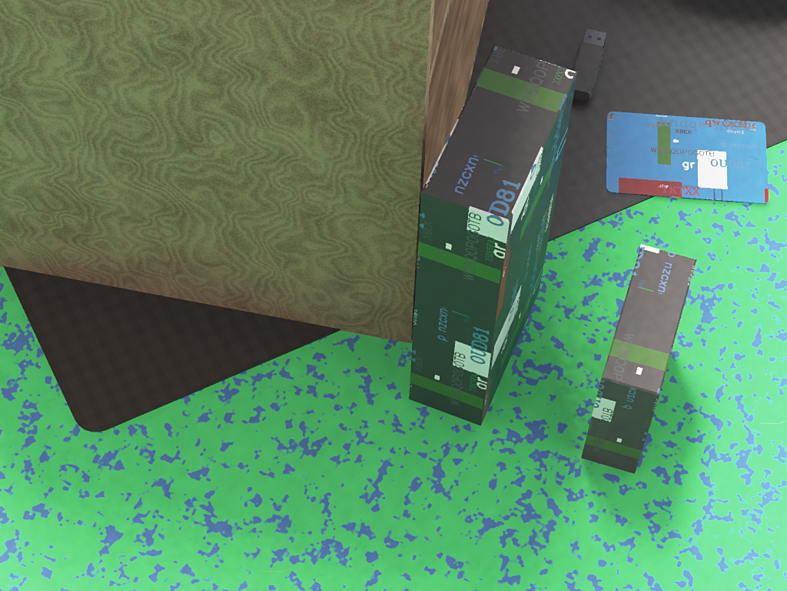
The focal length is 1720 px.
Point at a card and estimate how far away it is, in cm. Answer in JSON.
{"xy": [686, 158], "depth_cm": 92.1}
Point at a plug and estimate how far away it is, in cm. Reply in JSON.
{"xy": [588, 63], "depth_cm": 94.4}
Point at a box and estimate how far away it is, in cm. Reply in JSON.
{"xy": [486, 231], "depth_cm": 69.6}
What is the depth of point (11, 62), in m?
0.730
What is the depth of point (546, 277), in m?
0.882
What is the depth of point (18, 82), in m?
0.741
